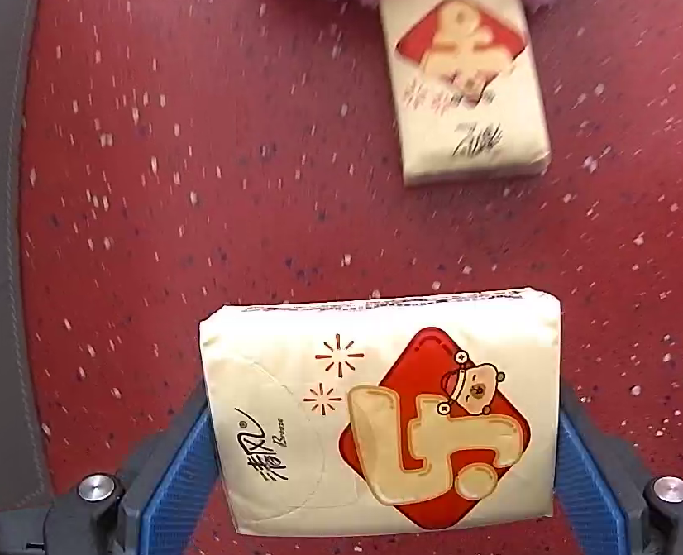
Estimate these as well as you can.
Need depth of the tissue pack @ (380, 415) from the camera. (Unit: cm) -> 9.6 centimetres
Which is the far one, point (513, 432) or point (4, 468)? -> Point (4, 468)
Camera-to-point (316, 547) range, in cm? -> 19.1 centimetres
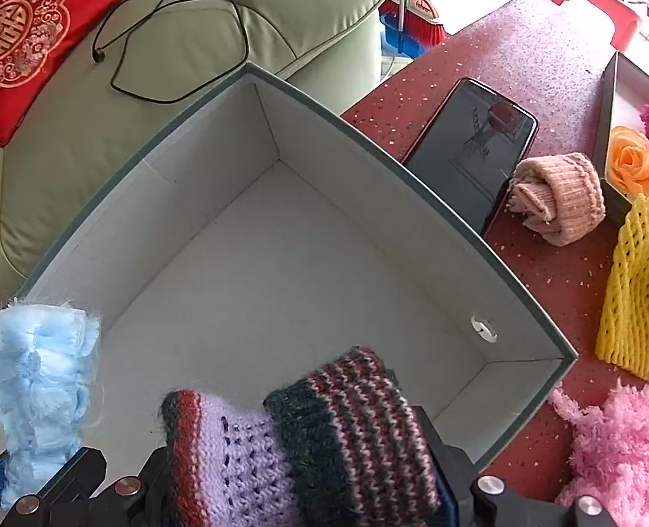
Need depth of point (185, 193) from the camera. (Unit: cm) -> 20.2 centimetres
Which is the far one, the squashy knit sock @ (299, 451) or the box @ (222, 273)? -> The box
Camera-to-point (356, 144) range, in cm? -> 15.2 centimetres
